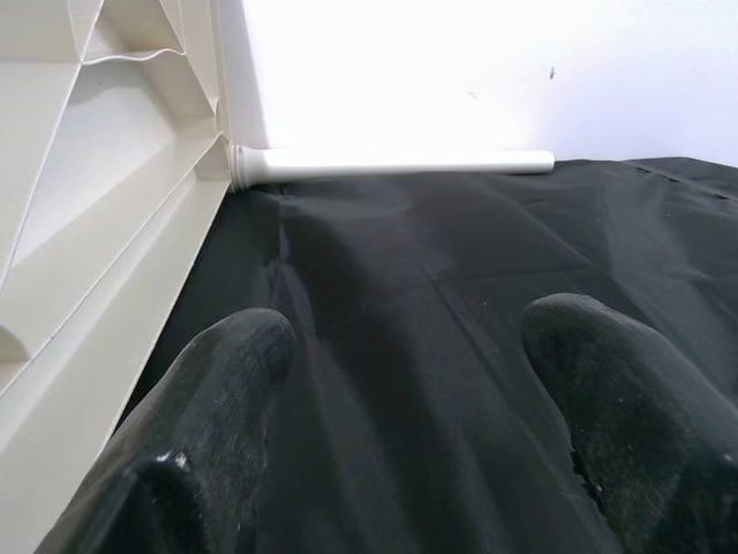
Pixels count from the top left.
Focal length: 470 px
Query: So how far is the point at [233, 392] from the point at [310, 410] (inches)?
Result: 5.4 in
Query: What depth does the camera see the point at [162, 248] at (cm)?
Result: 34.6 cm
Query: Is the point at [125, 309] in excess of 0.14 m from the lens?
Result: yes
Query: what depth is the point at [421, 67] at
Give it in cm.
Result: 53.1 cm
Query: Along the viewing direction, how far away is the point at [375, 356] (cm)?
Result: 23.3 cm
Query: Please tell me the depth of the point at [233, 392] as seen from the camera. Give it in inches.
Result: 2.7 in
